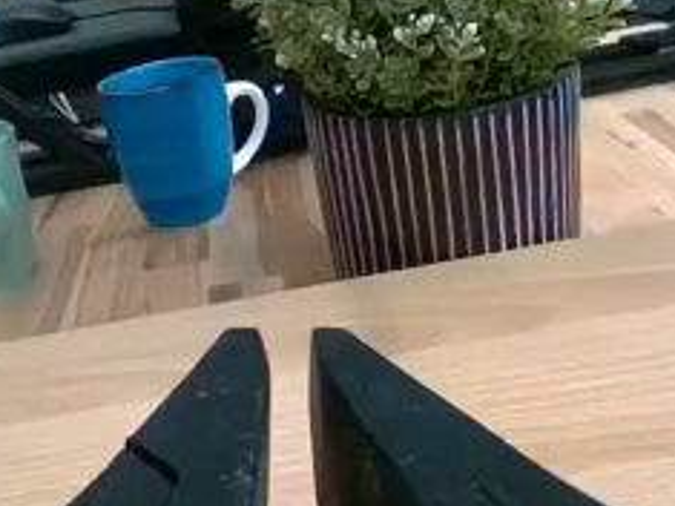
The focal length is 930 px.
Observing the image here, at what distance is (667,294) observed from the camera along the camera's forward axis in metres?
0.392

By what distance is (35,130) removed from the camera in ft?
2.410

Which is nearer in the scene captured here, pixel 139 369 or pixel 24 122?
pixel 139 369

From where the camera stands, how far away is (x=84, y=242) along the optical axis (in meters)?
0.638

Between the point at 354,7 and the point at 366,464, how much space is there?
337mm

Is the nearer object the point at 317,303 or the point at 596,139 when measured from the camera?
the point at 317,303

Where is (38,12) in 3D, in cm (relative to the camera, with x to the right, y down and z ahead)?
(-36.9, -29.6, 109.8)

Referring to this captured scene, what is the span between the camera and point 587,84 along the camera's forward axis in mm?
805

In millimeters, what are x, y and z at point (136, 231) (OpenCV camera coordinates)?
(-143, -15, 647)

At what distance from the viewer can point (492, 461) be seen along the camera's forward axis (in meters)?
0.074

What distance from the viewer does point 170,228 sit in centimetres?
64.4

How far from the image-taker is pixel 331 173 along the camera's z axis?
0.457 meters

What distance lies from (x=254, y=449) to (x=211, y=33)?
0.672 meters

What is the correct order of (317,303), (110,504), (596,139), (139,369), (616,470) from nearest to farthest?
(110,504), (616,470), (139,369), (317,303), (596,139)

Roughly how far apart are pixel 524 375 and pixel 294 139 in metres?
0.441

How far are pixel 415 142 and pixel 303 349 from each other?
106 millimetres

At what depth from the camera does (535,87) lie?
422 millimetres

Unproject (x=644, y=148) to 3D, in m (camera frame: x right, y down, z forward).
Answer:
(0.204, -0.072, 0.660)

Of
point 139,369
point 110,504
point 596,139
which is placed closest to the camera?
point 110,504

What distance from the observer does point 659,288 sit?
15.55 inches

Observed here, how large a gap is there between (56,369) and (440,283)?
0.565 ft

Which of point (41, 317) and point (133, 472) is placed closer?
point (133, 472)
